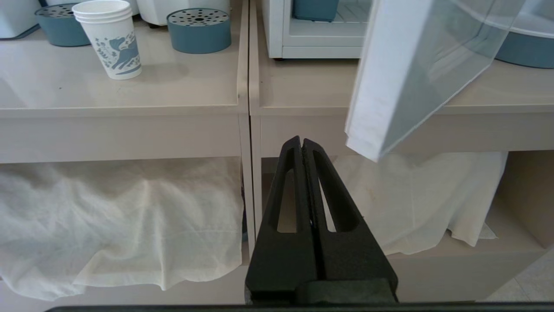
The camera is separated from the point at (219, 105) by 39.9 cm.
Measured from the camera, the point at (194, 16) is 54.7 cm away.
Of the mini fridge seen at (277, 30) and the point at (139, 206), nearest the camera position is the mini fridge seen at (277, 30).
